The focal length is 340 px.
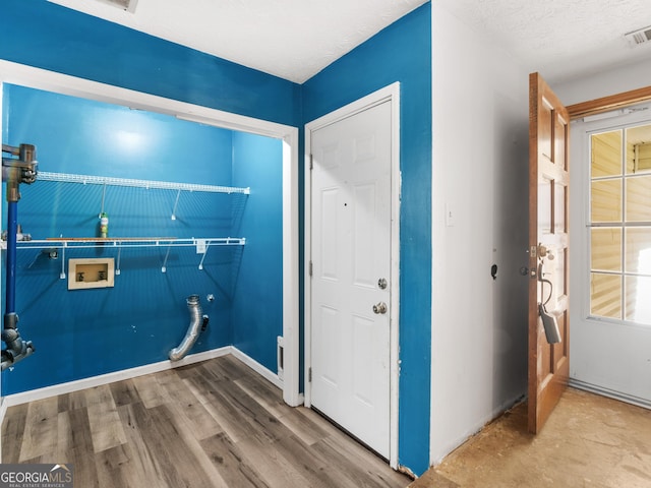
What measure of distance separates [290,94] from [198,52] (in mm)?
693

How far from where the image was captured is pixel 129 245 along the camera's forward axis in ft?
10.0

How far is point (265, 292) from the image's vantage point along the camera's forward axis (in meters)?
3.11

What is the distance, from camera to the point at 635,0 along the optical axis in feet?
5.51

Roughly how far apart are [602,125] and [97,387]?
15.0 ft

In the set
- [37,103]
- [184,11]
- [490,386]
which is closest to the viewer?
[184,11]

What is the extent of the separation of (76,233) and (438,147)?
293cm

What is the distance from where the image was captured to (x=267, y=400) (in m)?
2.67

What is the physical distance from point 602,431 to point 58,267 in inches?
159

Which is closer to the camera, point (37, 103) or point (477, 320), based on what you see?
point (477, 320)

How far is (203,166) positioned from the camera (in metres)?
3.50

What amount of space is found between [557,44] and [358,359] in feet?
7.65

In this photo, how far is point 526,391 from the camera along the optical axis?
8.34 ft

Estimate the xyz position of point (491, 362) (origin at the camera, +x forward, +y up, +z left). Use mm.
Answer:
(2172, -768, -1078)

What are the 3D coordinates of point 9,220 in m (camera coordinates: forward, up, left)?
(1.66, 0.12, 1.57)

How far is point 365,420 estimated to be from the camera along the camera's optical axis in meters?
2.07

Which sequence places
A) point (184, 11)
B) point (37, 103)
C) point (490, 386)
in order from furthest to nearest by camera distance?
1. point (37, 103)
2. point (490, 386)
3. point (184, 11)

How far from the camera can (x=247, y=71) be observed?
7.70ft

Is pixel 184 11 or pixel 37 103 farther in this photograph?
pixel 37 103

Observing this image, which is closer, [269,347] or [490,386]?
[490,386]

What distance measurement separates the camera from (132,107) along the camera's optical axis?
195cm

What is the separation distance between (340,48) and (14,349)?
94.9 inches

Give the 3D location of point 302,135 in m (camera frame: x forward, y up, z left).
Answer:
(2.59, 0.84, 0.18)
